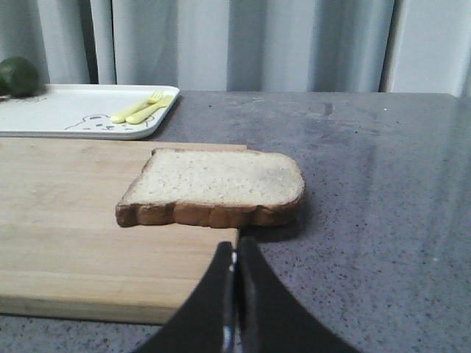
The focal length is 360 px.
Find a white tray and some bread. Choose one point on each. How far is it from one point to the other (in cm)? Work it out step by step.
White tray: at (72, 110), depth ~ 57.0 cm
Bread: at (216, 189), depth ~ 27.5 cm
Difference across the image ~ 26.1 cm
Depth difference = 57.0 - 27.5 = 29.5 cm
Total distance = sqrt(difference across the image**2 + depth difference**2) = sqrt(26.1**2 + 29.5**2) = 39.4 cm
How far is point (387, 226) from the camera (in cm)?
28.8
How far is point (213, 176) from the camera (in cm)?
29.4
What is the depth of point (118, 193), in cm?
30.3
